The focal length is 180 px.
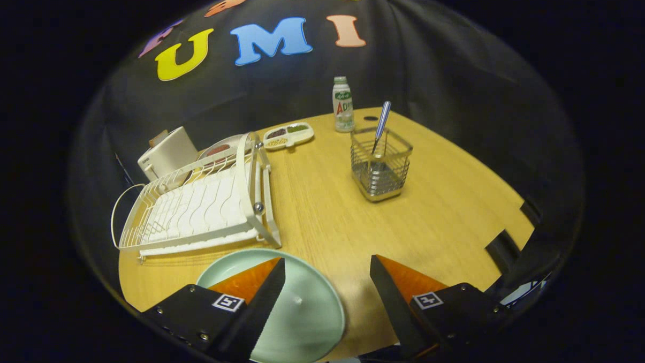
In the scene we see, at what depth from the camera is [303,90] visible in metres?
0.71

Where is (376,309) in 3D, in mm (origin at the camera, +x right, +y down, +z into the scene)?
(61, 170, 143)

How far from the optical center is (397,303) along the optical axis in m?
0.07

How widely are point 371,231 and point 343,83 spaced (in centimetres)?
44.4

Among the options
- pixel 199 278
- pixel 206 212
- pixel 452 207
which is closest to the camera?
pixel 199 278

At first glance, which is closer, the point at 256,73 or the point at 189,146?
the point at 189,146

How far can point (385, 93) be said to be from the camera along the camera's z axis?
799 mm

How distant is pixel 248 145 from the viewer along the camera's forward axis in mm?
370

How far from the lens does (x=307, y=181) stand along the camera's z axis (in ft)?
1.19

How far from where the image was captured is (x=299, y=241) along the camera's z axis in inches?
9.67

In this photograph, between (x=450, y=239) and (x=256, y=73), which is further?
(x=256, y=73)

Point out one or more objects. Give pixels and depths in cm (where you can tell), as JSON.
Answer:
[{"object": "empty dish rack", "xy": [196, 206], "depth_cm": 32.6}, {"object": "bench", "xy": [324, 217], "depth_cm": 27.8}, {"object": "partly hidden round dish", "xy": [220, 147], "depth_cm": 52.5}, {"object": "shallow white divided tray", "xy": [288, 135], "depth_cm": 52.9}, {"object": "cream-coloured toaster", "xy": [166, 152]}, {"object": "basket", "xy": [380, 172], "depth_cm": 26.3}]

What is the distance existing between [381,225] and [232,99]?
2.586 ft

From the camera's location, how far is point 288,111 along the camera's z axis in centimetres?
75.3

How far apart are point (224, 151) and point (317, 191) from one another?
0.817 feet

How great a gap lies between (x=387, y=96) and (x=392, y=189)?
80.7 cm

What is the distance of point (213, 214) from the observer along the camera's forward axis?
0.30 m

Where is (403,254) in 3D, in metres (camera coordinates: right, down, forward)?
(0.111, 0.113, 0.201)
